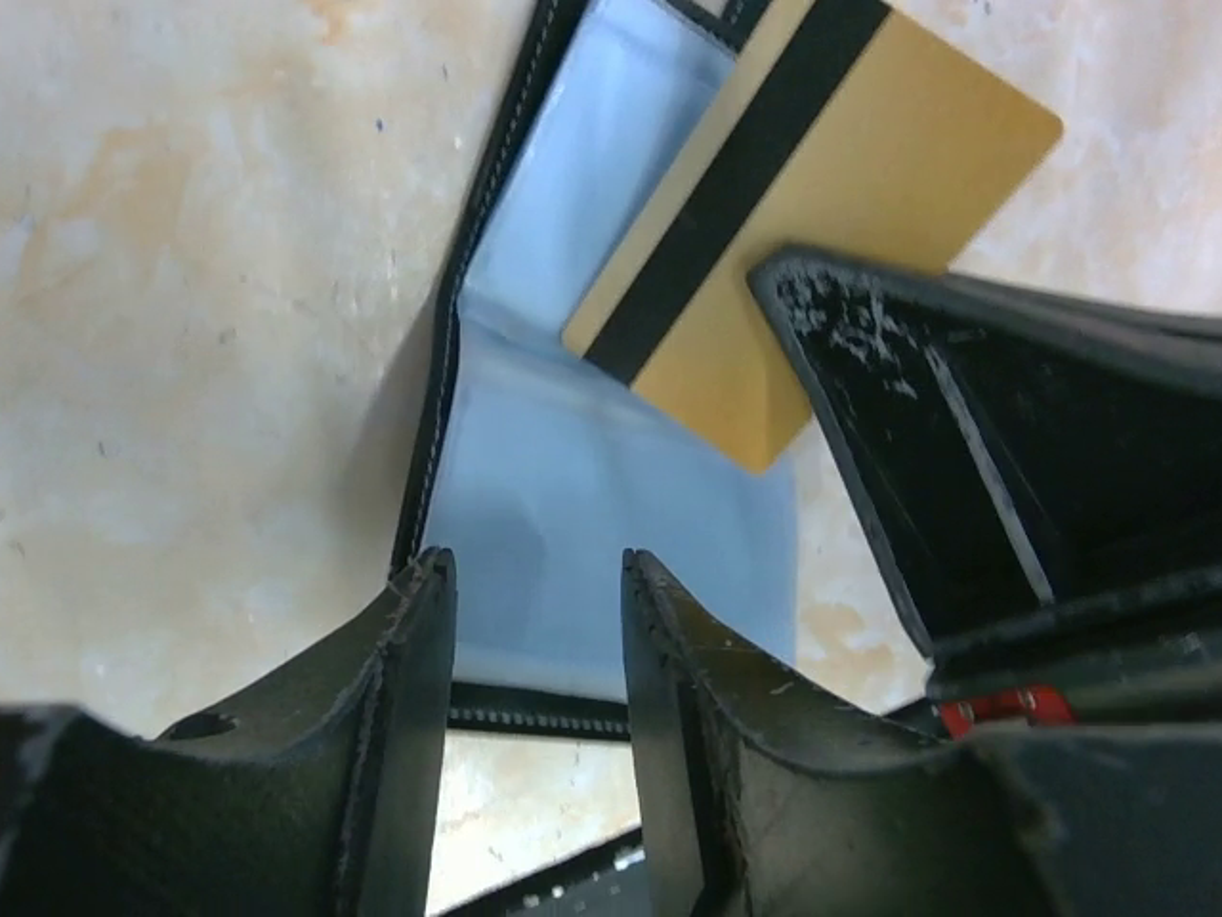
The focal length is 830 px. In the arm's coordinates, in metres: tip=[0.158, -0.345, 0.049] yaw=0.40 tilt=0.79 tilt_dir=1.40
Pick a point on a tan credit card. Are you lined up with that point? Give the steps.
Tan credit card: pixel (867, 144)
Spot straight below the gripper: (465, 521)
Gap right in the picture ≈ 0.059 m
Gap up in the picture ≈ 0.075 m
Picture right, in the arm's axes = (cos(yaw), sin(yaw)) = (cos(0.40), sin(0.40)) = (0.921, 0.389)
Picture up, in the arm's axes = (-sin(yaw), cos(yaw)) = (-0.389, 0.921)
Move = gap right * picture right + gap up * picture up = 0.059 * (0.921, 0.389) + 0.075 * (-0.389, 0.921) = (0.025, 0.092) m
Target = tip + move = (0.158, -0.345) + (0.025, 0.092) = (0.183, -0.253) m
Distance to move = sqrt(0.025^2 + 0.092^2) = 0.095 m
Lined up (within 0.02 m)? 0.095 >= 0.02, so no
